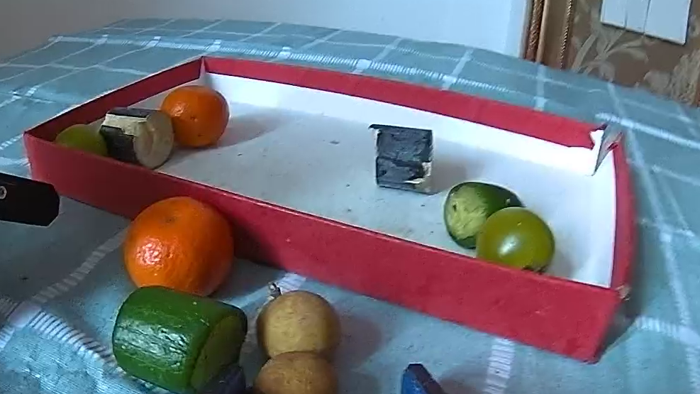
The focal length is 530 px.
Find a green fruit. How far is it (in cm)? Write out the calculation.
Position in the image: (471, 204)
Opposite edges: (448, 231), (499, 186)
Size in pixels = sqrt((499 - 448)^2 + (231 - 186)^2) = 68 px
Actual size ≈ 3.3 cm
Depth = focal length * actual size / size in pixels = 530 * 3.3 / 68 = 25.7 cm
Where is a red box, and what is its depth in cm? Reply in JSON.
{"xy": [550, 313], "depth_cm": 17.8}
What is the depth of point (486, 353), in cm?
19.2
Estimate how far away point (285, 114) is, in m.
0.38
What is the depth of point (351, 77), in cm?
36.7
